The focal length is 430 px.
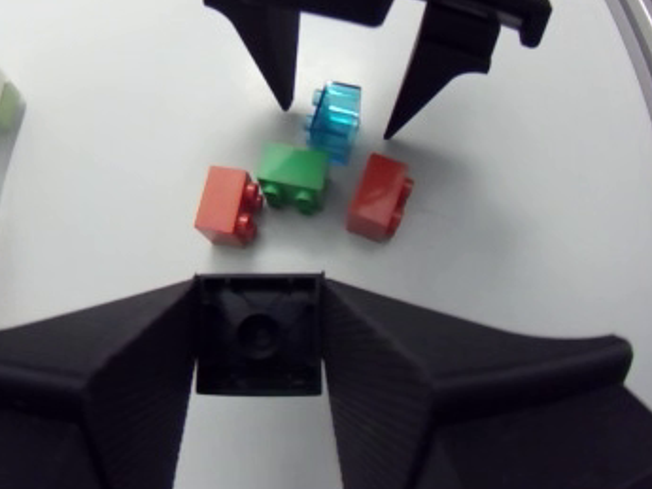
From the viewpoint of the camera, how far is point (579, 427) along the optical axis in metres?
0.04

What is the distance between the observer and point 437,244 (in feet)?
0.72

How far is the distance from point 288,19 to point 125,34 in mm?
153

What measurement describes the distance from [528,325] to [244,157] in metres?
0.18

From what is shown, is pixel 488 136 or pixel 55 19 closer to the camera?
pixel 488 136

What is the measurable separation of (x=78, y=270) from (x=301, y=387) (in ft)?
0.56

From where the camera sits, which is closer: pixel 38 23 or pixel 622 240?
pixel 622 240

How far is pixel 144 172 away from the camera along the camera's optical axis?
9.06 inches

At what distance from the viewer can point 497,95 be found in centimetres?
23.9

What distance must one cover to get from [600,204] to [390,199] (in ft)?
0.47

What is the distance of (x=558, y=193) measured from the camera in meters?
0.22

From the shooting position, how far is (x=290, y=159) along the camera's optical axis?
0.20 metres

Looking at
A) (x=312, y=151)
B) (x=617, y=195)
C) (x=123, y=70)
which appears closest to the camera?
(x=312, y=151)

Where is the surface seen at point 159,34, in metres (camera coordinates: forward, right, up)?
(0.255, -0.114, 0.145)

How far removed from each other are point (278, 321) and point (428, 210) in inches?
5.38

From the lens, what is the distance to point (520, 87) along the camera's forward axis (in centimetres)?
24.0

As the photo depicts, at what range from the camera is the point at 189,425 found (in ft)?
0.65

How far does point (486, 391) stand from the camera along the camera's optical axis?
0.05 meters

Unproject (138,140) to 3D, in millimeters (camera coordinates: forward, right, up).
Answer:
(235, -113, 61)

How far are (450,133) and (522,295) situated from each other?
9.9 cm

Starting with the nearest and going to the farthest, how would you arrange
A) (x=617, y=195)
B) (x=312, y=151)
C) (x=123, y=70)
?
(x=312, y=151), (x=617, y=195), (x=123, y=70)

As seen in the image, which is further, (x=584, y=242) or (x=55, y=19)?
(x=55, y=19)

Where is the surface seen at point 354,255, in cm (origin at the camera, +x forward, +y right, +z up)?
(21.8, 1.4, -0.6)
